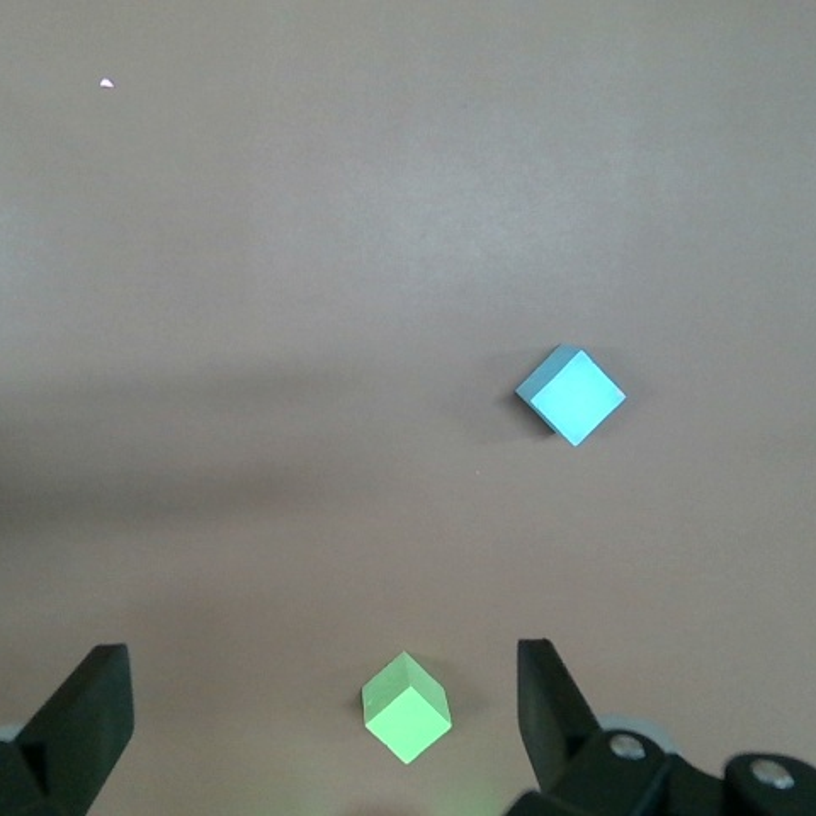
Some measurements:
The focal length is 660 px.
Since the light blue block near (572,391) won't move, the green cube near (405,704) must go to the right in the image to meet it.
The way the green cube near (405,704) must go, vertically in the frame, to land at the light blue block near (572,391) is up.
